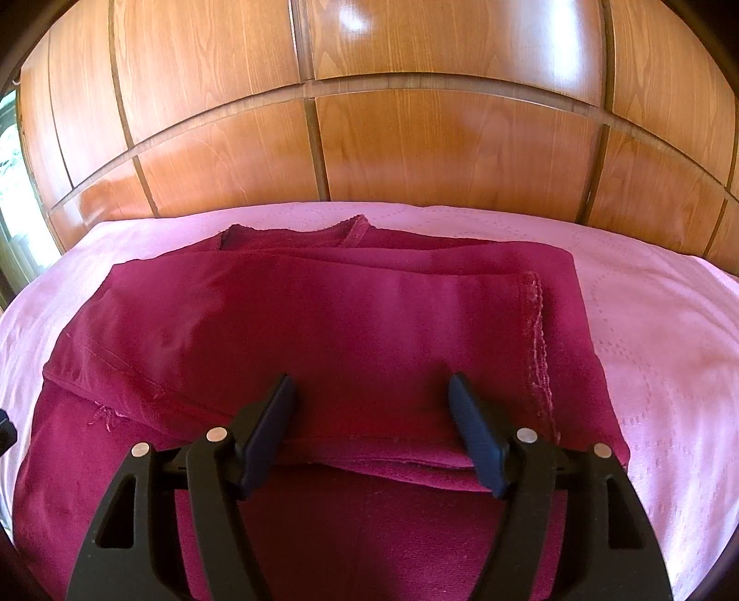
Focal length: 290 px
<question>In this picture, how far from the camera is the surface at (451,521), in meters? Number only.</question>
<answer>0.084</answer>
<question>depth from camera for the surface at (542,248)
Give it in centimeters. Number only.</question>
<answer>16.5</answer>
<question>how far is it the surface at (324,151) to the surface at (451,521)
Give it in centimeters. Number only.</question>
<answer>39.9</answer>
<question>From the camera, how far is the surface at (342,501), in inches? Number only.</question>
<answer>3.7</answer>
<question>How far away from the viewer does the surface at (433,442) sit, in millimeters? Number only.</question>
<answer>95</answer>
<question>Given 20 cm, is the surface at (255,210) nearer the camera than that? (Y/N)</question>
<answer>N.</answer>
